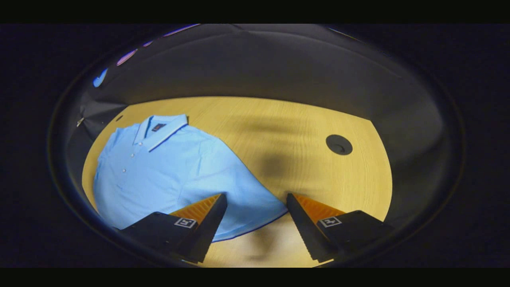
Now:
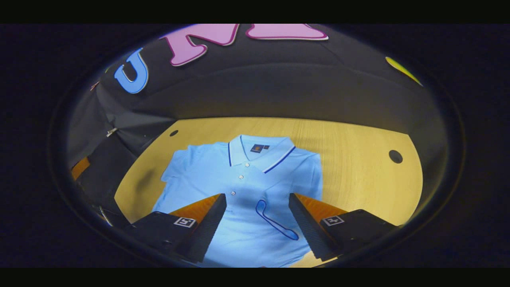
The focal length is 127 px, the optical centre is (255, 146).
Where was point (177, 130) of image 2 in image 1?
[122, 115]
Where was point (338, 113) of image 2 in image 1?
[257, 85]
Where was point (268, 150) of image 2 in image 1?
[162, 128]
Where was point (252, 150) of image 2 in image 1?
[153, 129]
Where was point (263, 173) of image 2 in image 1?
[148, 152]
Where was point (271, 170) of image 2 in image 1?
[154, 149]
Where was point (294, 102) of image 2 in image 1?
[202, 76]
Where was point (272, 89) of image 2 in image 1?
[178, 65]
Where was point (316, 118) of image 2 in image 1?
[232, 94]
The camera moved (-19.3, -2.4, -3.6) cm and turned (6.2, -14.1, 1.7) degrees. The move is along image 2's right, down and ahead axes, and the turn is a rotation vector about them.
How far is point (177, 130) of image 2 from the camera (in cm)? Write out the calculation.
In image 1: (122, 115)
Lens distortion: too large to triangulate
Depth by eye ≈ 55.2 cm
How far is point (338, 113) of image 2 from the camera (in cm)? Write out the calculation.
In image 1: (257, 85)
Lens distortion: too large to triangulate
Depth by eye ≈ 33.3 cm
